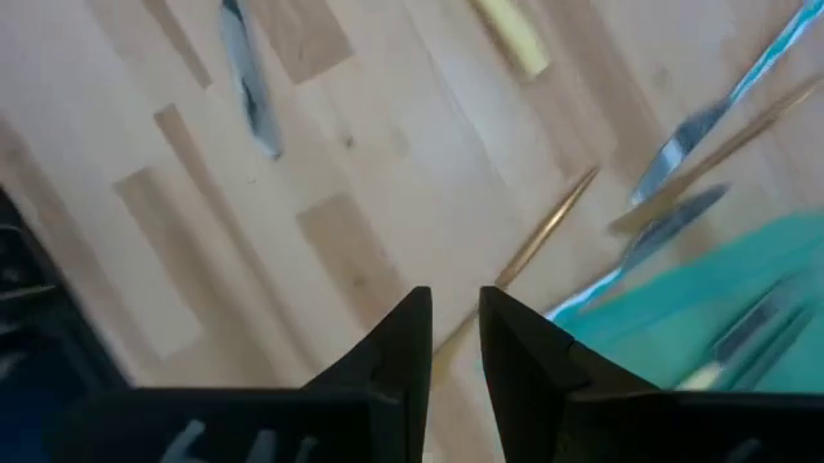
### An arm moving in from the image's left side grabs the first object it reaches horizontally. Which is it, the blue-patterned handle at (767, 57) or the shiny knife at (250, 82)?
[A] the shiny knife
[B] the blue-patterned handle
A

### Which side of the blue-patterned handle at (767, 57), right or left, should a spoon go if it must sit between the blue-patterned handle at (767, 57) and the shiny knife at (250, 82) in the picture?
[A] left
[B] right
A

